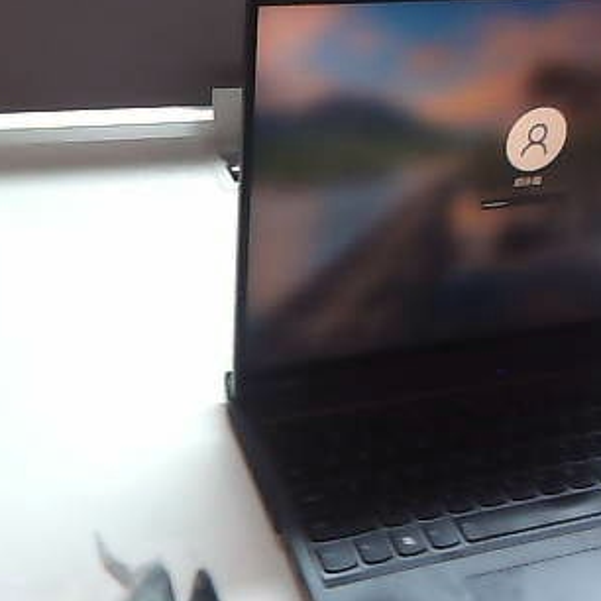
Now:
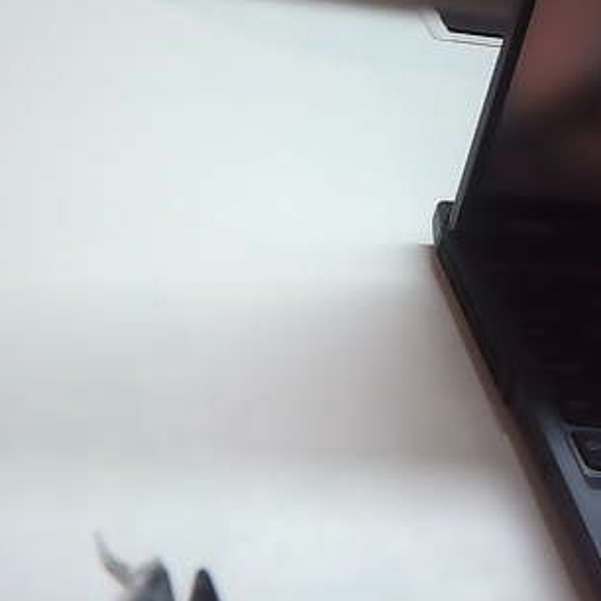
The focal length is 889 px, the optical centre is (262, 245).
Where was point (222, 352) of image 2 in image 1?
[80, 540]
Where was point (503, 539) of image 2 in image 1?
out of view
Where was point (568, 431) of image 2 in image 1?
[312, 548]
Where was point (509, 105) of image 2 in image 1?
[249, 310]
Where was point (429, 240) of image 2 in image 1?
[223, 400]
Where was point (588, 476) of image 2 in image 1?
[325, 579]
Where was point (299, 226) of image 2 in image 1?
[127, 411]
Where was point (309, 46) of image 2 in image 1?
[121, 224]
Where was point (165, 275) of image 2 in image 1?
[31, 484]
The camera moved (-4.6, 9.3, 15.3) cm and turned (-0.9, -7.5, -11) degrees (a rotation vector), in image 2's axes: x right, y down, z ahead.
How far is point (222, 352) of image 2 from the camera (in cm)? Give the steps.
In image 1: (80, 540)
Lens distortion: small
Corrected for the turn = (80, 540) rotated by (0.9, 7.5, 11) degrees = (149, 490)
Shift in y = 490 - 352 = 138 px
Pixels from centre = 490 - 245 = 245 px
Depth = (focal length * move down - pixels from centre * move ahead) / shift = (889 * 9.3 - 245 * 15.3) / 138 = (8267.7 - 3748.5) / 138 = 4519.2 / 138 = 32.7 cm
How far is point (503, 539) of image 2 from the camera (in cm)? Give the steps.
In image 1: out of view, so can't triangulate
Estimated depth ≈ 27.9 cm
